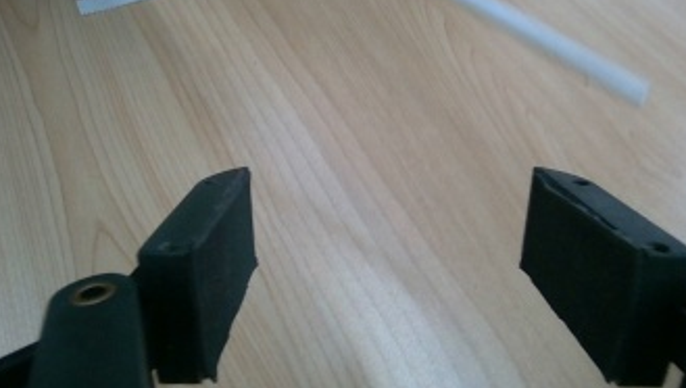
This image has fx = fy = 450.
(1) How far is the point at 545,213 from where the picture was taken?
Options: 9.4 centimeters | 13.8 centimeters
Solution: 9.4 centimeters
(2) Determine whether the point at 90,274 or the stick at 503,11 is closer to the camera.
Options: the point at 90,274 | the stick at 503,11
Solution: the point at 90,274
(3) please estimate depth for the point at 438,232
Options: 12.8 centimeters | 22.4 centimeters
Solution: 22.4 centimeters
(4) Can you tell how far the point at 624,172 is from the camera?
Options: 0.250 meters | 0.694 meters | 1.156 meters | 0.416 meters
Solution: 0.250 meters
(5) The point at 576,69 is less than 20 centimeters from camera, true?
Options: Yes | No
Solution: No
